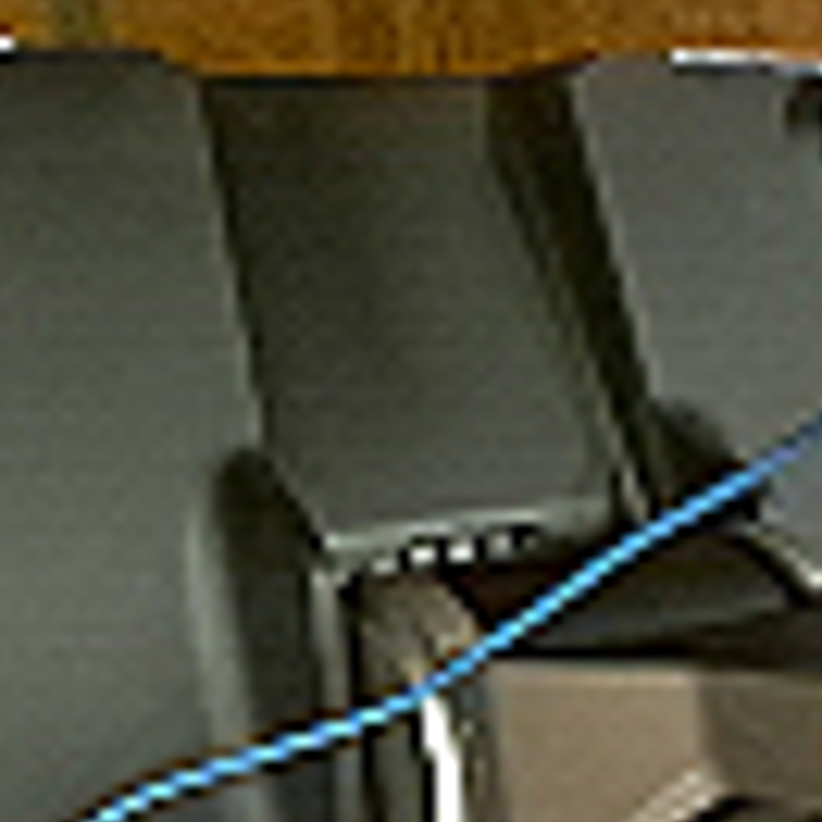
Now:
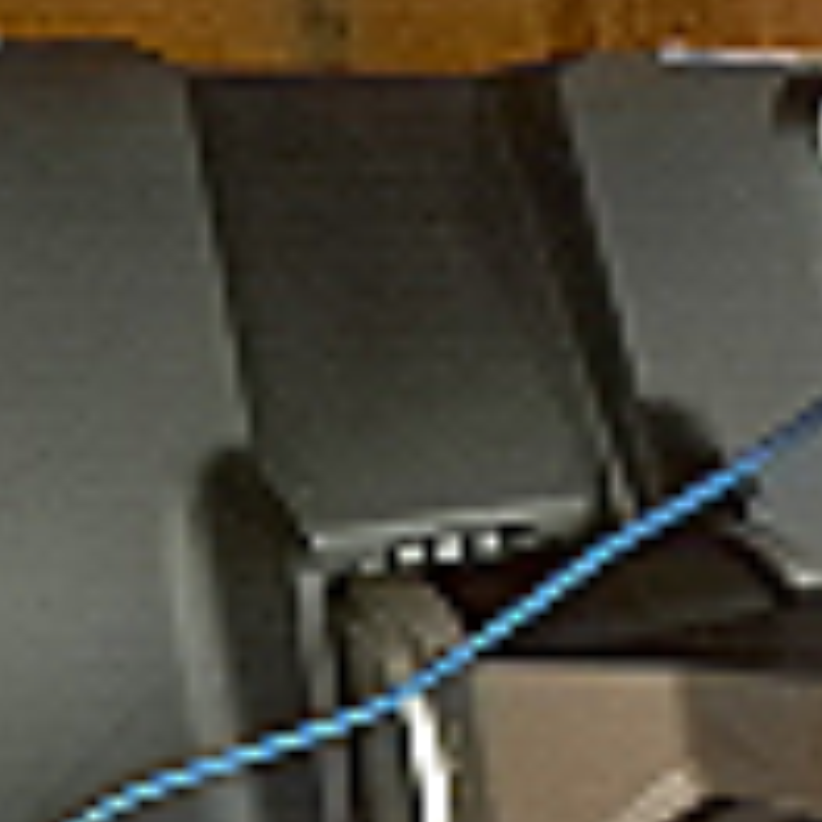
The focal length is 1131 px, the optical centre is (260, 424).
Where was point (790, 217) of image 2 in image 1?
[802, 220]
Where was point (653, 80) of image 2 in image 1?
[665, 82]
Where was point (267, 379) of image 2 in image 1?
[280, 380]
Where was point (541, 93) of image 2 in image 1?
[549, 93]
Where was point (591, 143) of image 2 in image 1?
[601, 145]
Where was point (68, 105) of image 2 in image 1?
[82, 107]
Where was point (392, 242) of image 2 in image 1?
[403, 244]
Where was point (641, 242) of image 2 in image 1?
[651, 244]
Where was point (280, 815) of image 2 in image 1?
[293, 815]
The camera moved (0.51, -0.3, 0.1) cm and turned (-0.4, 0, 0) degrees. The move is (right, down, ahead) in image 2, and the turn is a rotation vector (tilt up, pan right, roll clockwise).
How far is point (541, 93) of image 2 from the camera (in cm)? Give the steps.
Match in image 1: (549, 93)
Lens distortion: small
Without the rotation = (549, 93) rotated by (0.4, 0, 0) degrees = (550, 84)
Disparity in x = 550 − 541 = 9 px, too small to triangulate
Depth by eye ≈ 55.9 cm
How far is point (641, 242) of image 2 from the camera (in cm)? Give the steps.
Match in image 1: (651, 244)
Lens distortion: small
Without the rotation = (651, 244) rotated by (0.4, 0, 0) degrees = (651, 236)
Disparity in x = 651 − 641 = 10 px
Pixels from centre = 651 − 260 = 391 px
Depth = (focal length × move right − pixels from centre × move ahead) / disparity = (1131 × 0.51 − 391 × 0.1) / 10 = (576.81 − 39.1) / 10 = 537.71 / 10 = 53.8 cm
